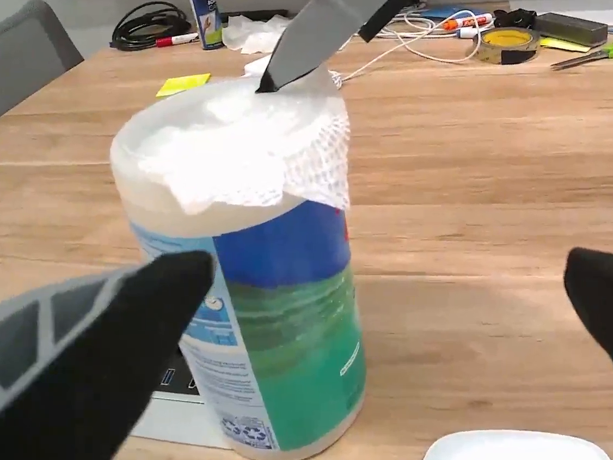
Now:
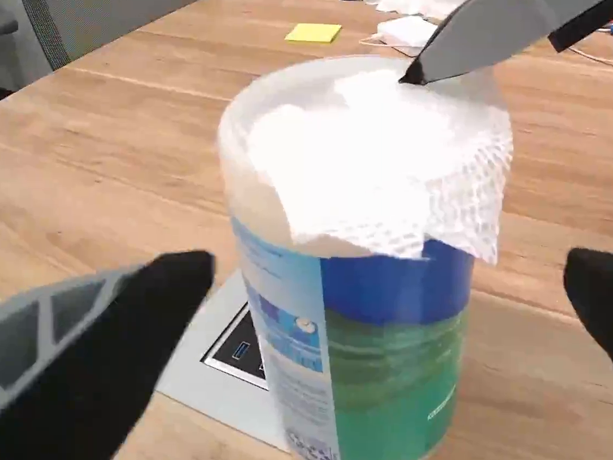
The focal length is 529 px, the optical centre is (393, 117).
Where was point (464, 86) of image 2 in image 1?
[306, 86]
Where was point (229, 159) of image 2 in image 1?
[122, 176]
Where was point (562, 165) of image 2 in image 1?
[430, 155]
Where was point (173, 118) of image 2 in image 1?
[59, 190]
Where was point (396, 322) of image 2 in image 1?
[289, 284]
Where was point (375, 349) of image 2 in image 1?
[276, 310]
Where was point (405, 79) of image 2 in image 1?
[260, 90]
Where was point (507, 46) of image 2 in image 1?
[329, 46]
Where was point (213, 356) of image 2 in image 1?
hidden
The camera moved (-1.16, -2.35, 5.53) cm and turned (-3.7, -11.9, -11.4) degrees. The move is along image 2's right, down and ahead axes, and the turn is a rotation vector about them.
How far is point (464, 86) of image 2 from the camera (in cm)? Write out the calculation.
Match in image 1: (306, 86)
Lens distortion: small
With the camera's turn undone = (306, 86) rotated by (3.7, 11.9, 11.4) degrees = (427, 47)
Shift in y = 47 - 86 = -39 px
Pixels from centre = 47 - 117 = -70 px
Depth = (focal length * move down - pixels from centre * move ahead) / shift = (529 * (-2.35) - (-70) * 5.53) / (-39) = (-1243.15 - (-387.1)) / (-39) = -856.05 / (-39) = 21.9 cm
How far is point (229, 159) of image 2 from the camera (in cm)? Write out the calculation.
Match in image 1: (122, 176)
Lens distortion: too large to triangulate
Depth by eye ≈ 18.6 cm
